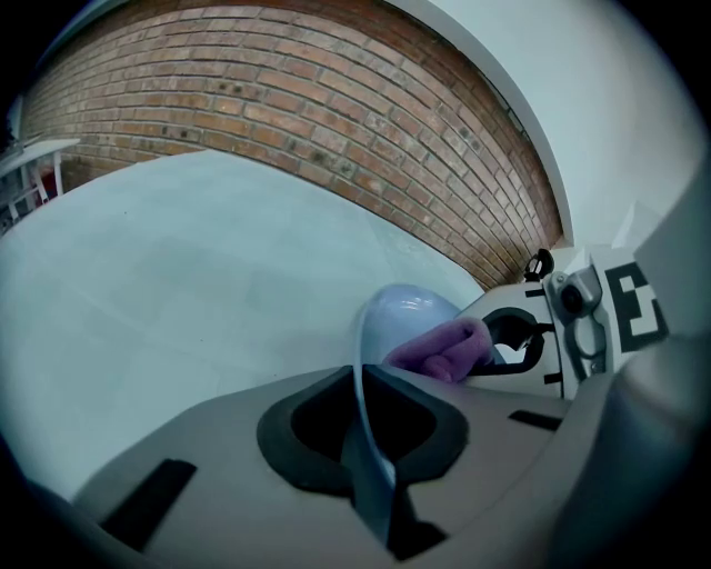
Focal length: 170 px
Input: Find the distance between the surface at (243, 318) and the surface at (380, 136). Report lengths in cm. A rough figure will do.
Output: ~60 cm
Input: Find the cloth. Give the pixel, then the depth in cm.
Output: (444, 348), 10 cm
